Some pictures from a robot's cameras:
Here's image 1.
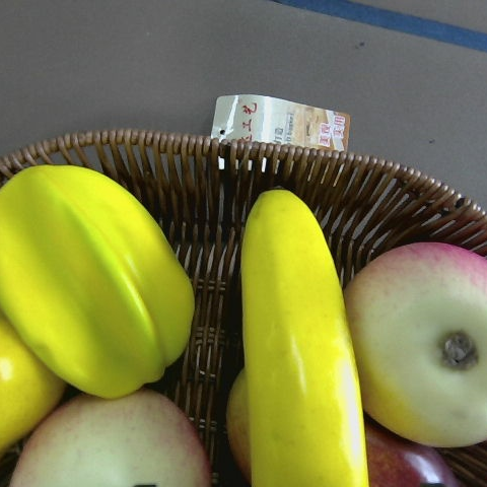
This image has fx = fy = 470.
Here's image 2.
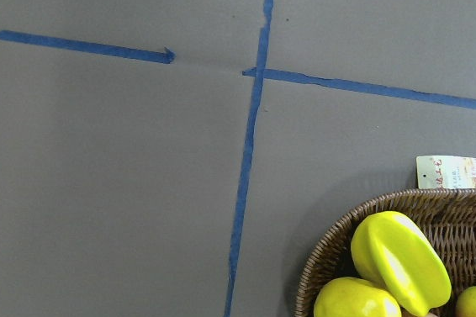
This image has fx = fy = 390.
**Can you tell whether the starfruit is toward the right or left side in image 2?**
right

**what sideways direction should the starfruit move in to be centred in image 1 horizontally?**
right

